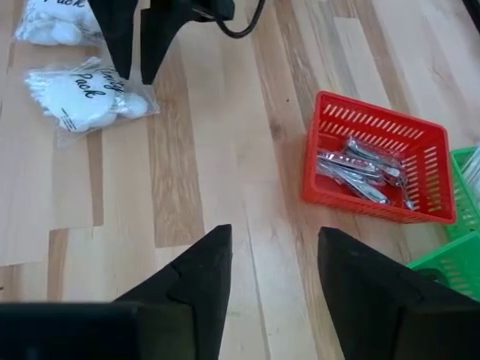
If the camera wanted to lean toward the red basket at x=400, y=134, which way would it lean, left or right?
right
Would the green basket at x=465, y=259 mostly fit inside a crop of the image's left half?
no
